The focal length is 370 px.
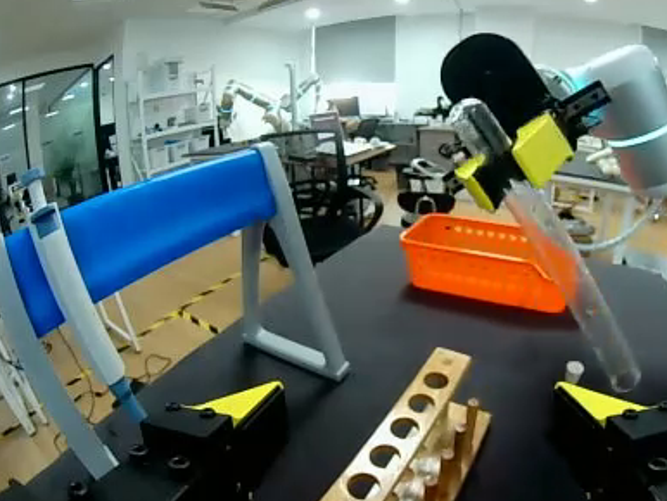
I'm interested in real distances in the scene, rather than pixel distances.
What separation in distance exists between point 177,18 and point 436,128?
3765mm

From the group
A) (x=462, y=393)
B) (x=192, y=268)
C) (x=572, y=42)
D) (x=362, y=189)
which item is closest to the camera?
(x=462, y=393)

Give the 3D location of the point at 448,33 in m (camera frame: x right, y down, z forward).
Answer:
(1.517, -3.221, 4.530)

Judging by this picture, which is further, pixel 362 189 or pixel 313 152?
pixel 313 152

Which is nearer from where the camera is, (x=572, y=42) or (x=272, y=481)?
(x=272, y=481)

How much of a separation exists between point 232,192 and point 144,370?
65.82 inches

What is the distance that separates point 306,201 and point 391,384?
1.606m

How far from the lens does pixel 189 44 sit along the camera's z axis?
4.170 m

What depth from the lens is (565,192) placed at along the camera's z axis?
351.1 centimetres

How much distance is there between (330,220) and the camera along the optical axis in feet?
6.244

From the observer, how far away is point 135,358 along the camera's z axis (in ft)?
5.544

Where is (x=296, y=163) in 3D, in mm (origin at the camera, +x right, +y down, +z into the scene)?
(-223, -491, 2051)

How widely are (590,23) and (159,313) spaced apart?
18.584 ft

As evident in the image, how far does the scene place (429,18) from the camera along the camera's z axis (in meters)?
4.593

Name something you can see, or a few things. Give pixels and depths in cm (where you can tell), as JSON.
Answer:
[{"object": "test tube", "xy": [571, 275]}, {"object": "wooden rack", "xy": [391, 486], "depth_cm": 20.4}]

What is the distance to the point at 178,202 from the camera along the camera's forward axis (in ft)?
0.950

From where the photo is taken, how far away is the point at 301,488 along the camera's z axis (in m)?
0.292

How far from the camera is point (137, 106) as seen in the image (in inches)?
151.07
